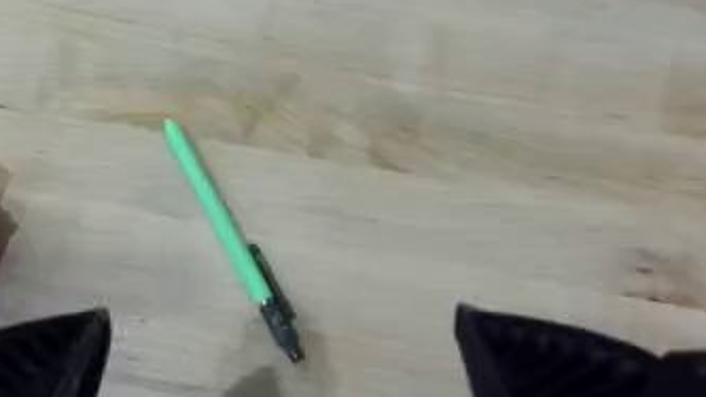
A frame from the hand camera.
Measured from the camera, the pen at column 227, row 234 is 0.393m away.
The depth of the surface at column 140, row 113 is 0.420m.
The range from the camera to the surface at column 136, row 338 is 0.382m.
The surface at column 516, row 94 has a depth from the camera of 0.432m.
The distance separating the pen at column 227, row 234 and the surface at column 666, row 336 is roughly 0.223m.
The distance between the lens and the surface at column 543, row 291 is 0.399m.
